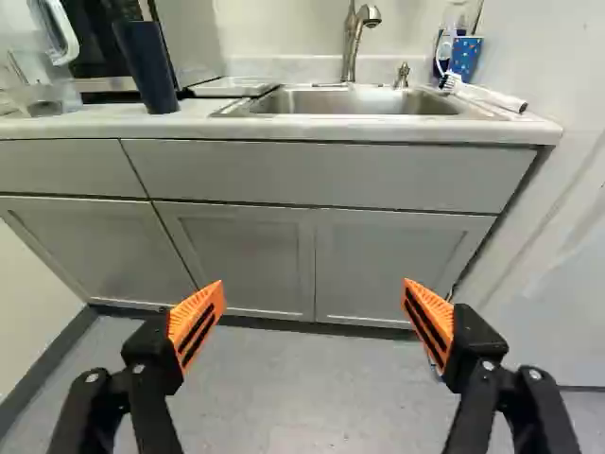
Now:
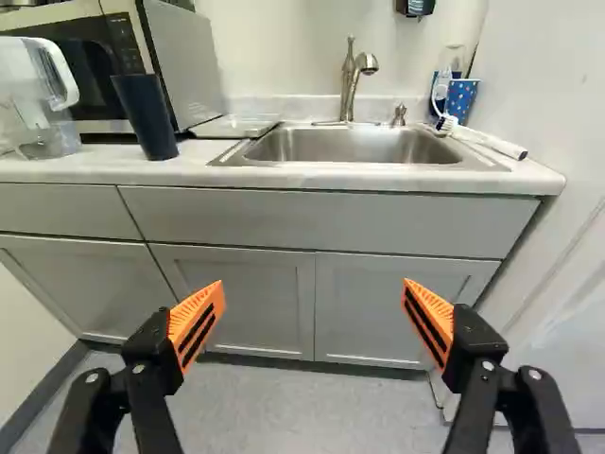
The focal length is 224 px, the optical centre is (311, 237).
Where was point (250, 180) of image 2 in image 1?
[252, 131]
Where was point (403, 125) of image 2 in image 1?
[405, 86]
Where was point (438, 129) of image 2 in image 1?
[441, 87]
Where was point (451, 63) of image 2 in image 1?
[456, 21]
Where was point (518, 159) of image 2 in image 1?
[518, 112]
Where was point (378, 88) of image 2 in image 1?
[381, 48]
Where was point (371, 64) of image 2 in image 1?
[374, 16]
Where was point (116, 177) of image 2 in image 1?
[119, 129]
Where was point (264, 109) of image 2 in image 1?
[264, 71]
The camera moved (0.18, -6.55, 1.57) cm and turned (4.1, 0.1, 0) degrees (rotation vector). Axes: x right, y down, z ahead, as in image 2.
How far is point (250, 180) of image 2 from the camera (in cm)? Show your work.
In image 1: (252, 131)
Lens distortion: small
With the camera's turn undone = (252, 131) rotated by (-4.1, -0.1, 0) degrees = (253, 150)
Disparity in y = 150 − 180 = -30 px
Pixels from centre = 150 − 237 = -87 px
Depth = (focal length × move down − pixels from centre × move ahead) ÷ disparity = (224 × (-6.55) − (-87) × 1.57) ÷ (-30) = (-1467.2 − (-136.59)) ÷ (-30) = -1330.61 ÷ (-30) = 44.4 cm
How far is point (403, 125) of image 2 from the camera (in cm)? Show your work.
In image 1: (405, 86)
Lens distortion: small
With the camera's turn undone = (405, 86) rotated by (-4.1, -0.1, 0) degrees = (400, 108)
Disparity in y = 108 − 125 = -17 px
Pixels from centre = 108 − 237 = -129 px
Depth = (focal length × move down − pixels from centre × move ahead) ÷ disparity = (224 × (-6.55) − (-129) × 1.57) ÷ (-17) = (-1467.2 − (-202.53)) ÷ (-17) = -1264.67 ÷ (-17) = 74.4 cm
